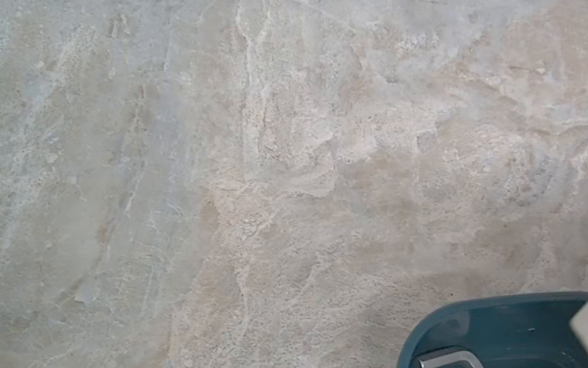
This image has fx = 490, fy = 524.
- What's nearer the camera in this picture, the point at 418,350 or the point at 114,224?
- The point at 418,350
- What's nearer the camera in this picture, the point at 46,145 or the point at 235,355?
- The point at 235,355
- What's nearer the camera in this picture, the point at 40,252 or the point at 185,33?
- The point at 40,252
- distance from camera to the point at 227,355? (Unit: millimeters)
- 312 millimeters
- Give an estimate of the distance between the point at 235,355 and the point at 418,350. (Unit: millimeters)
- 118 millimeters
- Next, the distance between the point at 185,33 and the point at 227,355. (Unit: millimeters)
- 267 millimeters
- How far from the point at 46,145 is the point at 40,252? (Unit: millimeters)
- 84 millimeters
